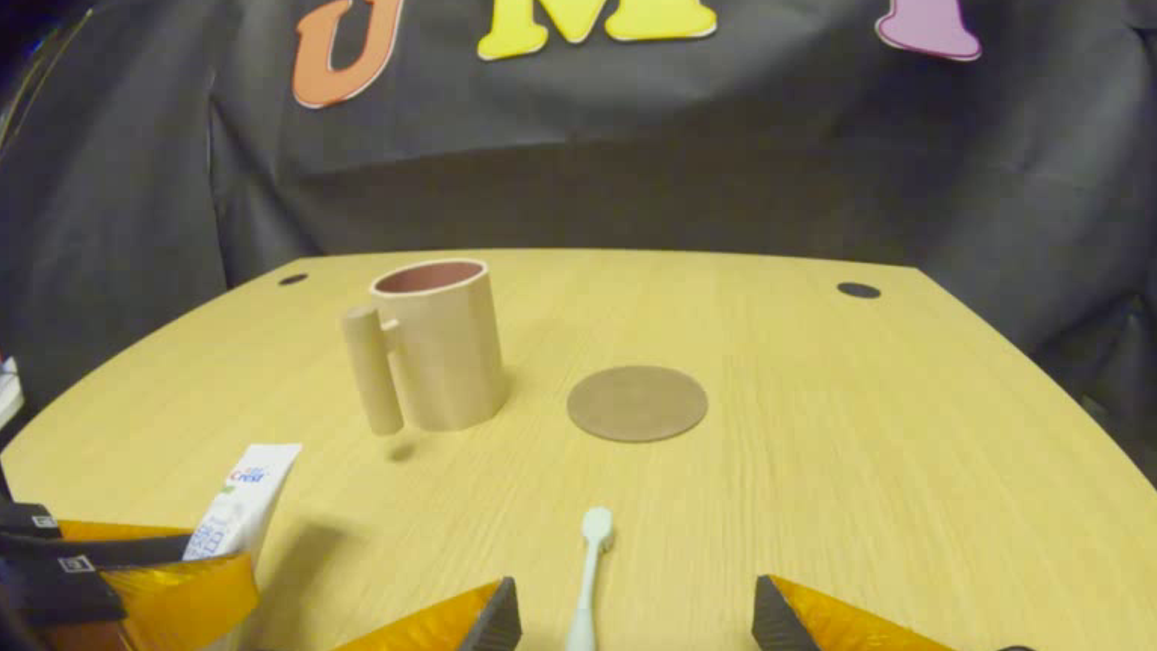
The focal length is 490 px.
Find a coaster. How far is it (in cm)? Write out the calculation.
Location: (633, 402)
Edge pixels: (568, 404), (707, 404)
Span in pixels = 707 − 568 = 139 px
True span ≈ 8.6 cm
Depth = focal length × true span / span in pixels = 490 × 8.6 / 139 = 30.3 cm
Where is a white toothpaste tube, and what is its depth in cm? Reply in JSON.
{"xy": [237, 500], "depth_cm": 13.3}
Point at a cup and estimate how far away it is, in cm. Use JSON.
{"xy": [426, 357], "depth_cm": 24.6}
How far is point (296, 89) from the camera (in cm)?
64.4
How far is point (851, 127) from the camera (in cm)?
50.5
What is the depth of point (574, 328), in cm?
41.7
